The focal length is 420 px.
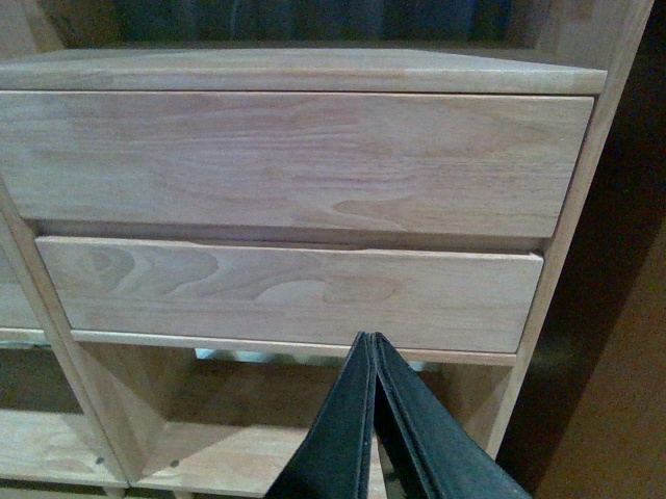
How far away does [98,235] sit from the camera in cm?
44.2

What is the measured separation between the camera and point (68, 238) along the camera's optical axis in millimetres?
444

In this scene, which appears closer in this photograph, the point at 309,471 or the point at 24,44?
the point at 309,471

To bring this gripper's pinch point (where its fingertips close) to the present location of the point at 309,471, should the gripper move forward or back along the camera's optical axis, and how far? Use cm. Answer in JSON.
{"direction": "back", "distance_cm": 4.1}

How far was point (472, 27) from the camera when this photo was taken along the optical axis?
62.0 centimetres

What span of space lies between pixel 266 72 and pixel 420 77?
0.405 ft

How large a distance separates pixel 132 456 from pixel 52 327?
0.905ft

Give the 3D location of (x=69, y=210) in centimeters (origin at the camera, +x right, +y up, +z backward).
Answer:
(-27.0, 4.5, -42.1)

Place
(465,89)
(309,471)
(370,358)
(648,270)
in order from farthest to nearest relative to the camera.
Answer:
(648,270)
(465,89)
(370,358)
(309,471)

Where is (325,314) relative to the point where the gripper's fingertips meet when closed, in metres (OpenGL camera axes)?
(-0.016, -0.045, -0.361)

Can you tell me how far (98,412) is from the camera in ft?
1.869

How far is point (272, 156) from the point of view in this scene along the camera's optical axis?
1.210ft

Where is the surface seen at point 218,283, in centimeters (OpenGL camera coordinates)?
(-12.5, -3.2, -45.2)

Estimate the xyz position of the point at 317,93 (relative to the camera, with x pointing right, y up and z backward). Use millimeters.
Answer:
(-12, 131, -336)

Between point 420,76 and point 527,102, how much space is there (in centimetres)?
8.7

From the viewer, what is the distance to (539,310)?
1.427 feet

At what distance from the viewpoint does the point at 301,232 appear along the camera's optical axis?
0.418m

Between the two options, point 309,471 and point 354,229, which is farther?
point 354,229

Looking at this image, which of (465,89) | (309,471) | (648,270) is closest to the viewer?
(309,471)

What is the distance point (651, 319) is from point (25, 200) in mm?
660

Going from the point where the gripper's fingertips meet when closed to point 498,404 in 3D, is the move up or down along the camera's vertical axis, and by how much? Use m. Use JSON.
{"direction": "down", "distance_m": 0.169}

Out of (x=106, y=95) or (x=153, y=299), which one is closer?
(x=106, y=95)

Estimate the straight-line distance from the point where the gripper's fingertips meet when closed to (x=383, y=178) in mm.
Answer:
288

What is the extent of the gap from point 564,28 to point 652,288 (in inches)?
10.96

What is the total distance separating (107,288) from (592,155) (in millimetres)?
508

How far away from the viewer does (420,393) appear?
76mm

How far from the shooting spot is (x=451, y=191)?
0.374 metres
